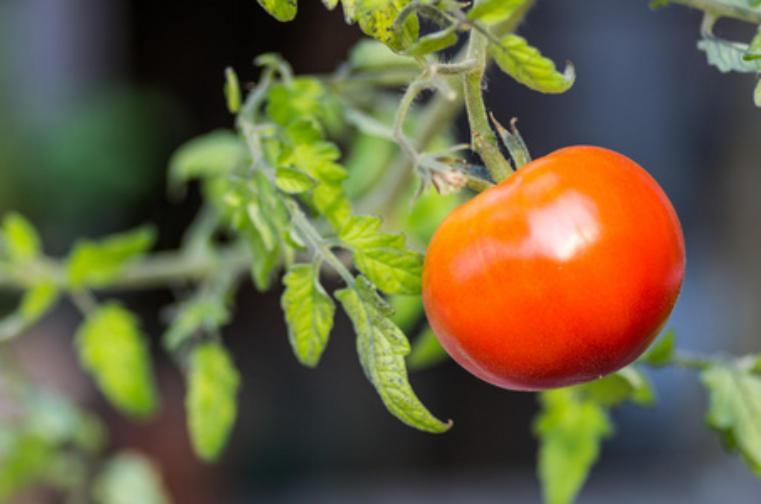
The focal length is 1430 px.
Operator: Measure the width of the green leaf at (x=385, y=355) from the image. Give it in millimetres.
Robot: 13 millimetres
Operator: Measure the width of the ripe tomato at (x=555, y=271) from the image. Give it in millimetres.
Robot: 66 millimetres
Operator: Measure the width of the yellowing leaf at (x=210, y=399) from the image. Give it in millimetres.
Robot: 19 millimetres
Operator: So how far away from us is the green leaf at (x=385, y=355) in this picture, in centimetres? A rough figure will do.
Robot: 37 centimetres
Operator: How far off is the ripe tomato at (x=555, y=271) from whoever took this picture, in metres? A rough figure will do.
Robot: 0.35 metres
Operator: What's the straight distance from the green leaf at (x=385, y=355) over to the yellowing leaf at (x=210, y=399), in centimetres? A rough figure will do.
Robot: 19 centimetres
